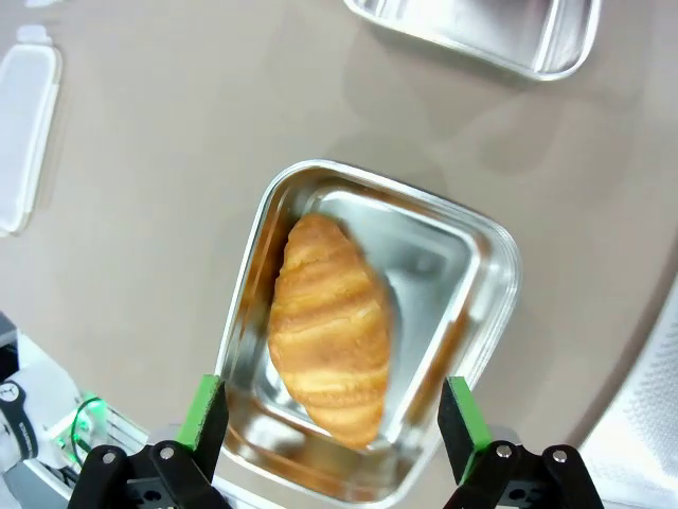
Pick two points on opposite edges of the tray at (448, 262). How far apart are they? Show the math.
Physical size ~ 12.8 cm
Edge pixels: (234, 295), (476, 381)
Size in pixels = sqrt((476 - 234)**2 + (381 - 295)**2) = 257 px
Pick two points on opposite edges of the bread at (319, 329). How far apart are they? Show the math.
Physical size ~ 6.8 cm
Edge pixels: (269, 327), (389, 334)
Size in pixels = sqrt((389 - 269)**2 + (334 - 327)**2) = 120 px
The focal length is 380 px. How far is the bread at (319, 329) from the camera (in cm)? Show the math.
Distance = focal length * physical size / size in pixels = 380 * 6.8 / 120 = 21.5 cm
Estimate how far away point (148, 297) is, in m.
0.269
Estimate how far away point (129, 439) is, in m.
0.503
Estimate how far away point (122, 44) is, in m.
0.230
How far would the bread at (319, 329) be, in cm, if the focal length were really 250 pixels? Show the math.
Distance = focal length * physical size / size in pixels = 250 * 6.8 / 120 = 14.2 cm
